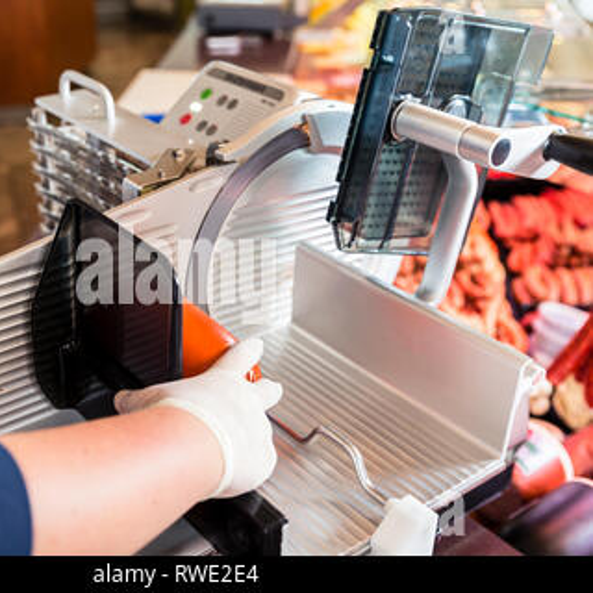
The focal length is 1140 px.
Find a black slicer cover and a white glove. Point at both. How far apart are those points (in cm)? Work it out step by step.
Black slicer cover: pixel (436, 82), depth ≈ 100.8 cm
White glove: pixel (225, 414), depth ≈ 81.3 cm
Difference across the image ≈ 33.5 cm
Depth difference = 100.8 − 81.3 = 19.5 cm
Straight-line distance = √(difference across the image² + depth difference²) = √(33.5² + 19.5²) = 38.8 cm
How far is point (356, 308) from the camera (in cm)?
111.2
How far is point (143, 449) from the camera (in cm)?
75.8
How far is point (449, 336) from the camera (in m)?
1.014
